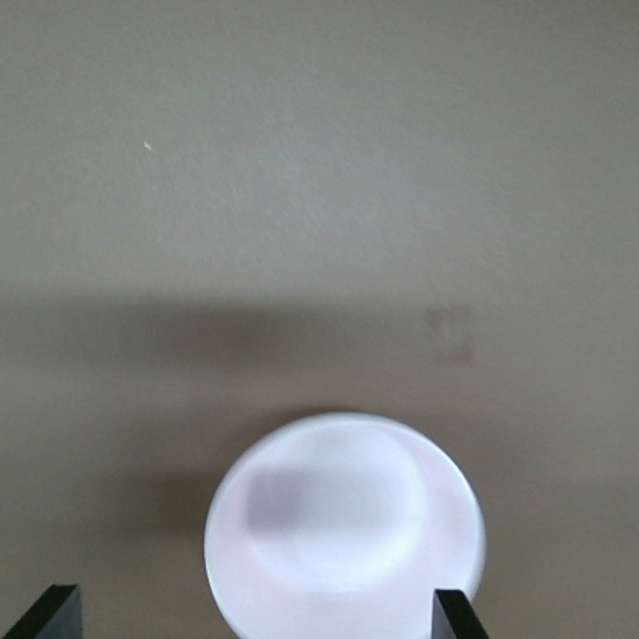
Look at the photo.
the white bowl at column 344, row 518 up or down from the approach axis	Down
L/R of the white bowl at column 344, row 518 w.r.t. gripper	Right
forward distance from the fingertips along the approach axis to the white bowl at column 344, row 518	0.136 m
